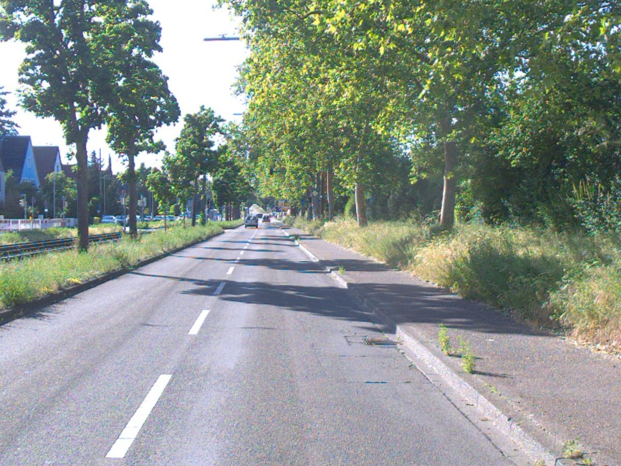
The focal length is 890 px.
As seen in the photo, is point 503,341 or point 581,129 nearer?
point 503,341

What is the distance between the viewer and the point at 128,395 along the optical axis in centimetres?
764

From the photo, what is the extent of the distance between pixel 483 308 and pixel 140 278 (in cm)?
1007

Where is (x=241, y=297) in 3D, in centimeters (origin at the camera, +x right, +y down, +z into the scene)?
(-130, 114, 1672)

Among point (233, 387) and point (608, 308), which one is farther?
point (608, 308)

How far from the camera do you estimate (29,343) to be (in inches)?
420

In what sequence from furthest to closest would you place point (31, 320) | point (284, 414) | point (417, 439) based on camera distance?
point (31, 320) → point (284, 414) → point (417, 439)

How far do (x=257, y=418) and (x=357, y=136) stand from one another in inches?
1375

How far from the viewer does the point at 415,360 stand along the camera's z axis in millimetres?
9755

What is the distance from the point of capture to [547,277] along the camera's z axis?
494 inches

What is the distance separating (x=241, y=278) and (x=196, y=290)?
3.47m

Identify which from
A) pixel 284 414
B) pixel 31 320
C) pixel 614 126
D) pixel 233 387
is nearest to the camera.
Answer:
pixel 284 414

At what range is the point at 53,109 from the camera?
79.6 ft

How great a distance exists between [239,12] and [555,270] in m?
12.8

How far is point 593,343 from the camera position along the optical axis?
975 cm

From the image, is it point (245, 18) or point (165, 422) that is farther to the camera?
point (245, 18)

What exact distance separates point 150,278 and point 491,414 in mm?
14695

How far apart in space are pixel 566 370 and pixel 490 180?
3275 cm

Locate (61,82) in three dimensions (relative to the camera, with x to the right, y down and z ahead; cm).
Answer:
(-649, -372, 2308)

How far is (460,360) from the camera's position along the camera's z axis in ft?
29.6

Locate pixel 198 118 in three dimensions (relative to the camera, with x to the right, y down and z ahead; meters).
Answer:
(-8.16, -7.95, 64.92)

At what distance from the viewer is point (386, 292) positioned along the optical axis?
16.6 meters

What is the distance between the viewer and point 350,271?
22615 millimetres
